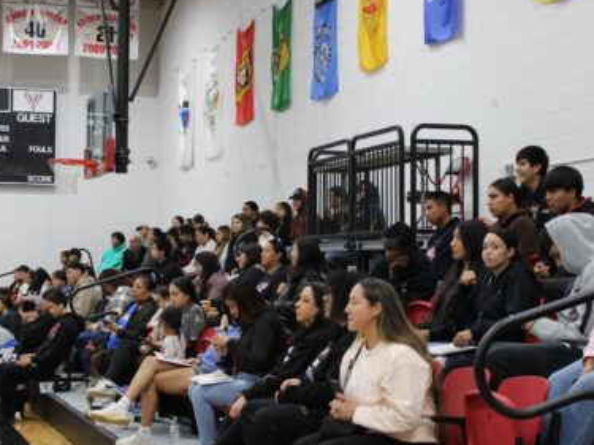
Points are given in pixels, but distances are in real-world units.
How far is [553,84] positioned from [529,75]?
326 mm

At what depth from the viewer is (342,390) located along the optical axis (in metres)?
4.62

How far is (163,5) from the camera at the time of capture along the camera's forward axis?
18939 millimetres

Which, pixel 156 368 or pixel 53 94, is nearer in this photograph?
pixel 156 368

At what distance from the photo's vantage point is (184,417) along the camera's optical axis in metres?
7.55

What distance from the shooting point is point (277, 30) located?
12745mm

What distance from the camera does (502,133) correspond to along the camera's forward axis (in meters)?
8.00

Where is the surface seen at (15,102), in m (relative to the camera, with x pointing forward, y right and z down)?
(17.92, -4.69, -2.00)

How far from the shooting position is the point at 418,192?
27.8ft

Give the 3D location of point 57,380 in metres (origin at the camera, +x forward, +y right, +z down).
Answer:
(10.47, -2.32, 1.53)

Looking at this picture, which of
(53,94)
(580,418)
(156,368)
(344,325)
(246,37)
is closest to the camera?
(580,418)

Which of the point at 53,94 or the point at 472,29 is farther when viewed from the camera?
the point at 53,94

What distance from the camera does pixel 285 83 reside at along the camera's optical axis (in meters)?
12.5

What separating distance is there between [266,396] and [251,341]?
70 centimetres

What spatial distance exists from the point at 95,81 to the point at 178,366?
12.3 metres

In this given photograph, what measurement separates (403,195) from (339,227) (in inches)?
41.2

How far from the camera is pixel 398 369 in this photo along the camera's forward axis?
4131 millimetres

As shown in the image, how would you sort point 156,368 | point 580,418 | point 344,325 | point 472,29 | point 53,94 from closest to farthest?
point 580,418 < point 344,325 < point 156,368 < point 472,29 < point 53,94

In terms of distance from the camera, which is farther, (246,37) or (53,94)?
(53,94)

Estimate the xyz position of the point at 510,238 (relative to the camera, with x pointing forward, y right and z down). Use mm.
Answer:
(5079, 993, 73)

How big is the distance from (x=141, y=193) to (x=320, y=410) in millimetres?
14552

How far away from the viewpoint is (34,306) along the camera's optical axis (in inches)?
438

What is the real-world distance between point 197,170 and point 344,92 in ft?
19.1
